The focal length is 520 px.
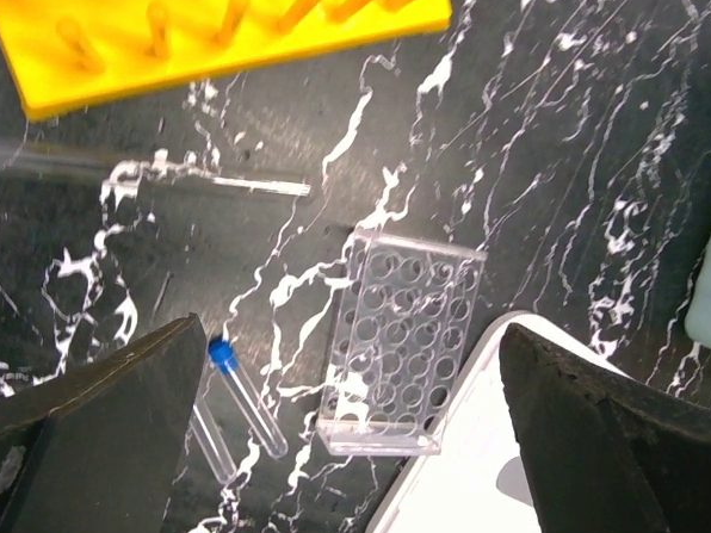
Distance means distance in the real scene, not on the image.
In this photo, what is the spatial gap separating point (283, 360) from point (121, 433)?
8.73 inches

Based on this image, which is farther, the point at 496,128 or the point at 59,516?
the point at 496,128

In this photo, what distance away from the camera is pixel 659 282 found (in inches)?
16.10

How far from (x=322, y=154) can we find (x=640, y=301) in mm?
281

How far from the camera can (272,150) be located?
0.962 ft

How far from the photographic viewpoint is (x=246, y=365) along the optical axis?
310 mm

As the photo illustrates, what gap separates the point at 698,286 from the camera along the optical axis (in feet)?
1.361

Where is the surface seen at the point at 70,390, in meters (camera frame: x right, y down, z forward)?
(-0.050, 0.022, 0.090)

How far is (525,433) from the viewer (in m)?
0.125

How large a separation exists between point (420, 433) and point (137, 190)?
0.767 feet

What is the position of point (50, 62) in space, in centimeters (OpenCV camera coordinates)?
(-14.2, -9.5, 23.8)

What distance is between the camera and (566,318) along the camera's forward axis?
15.12 inches

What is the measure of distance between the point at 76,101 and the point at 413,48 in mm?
188

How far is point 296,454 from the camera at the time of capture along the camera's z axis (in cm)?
33.2

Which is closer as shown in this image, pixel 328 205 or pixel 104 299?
pixel 104 299

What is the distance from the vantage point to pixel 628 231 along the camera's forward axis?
0.389 meters

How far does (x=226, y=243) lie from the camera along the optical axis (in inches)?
11.56

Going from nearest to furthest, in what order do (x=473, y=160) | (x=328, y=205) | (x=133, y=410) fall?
(x=133, y=410), (x=328, y=205), (x=473, y=160)

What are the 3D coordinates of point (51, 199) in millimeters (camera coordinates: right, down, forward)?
(-155, -34, 261)

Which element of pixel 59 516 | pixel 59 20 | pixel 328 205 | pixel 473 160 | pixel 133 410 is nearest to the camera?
pixel 59 516

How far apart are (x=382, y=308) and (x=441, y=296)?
4.4 cm

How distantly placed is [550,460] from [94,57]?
250mm

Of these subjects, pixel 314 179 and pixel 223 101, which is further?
pixel 314 179
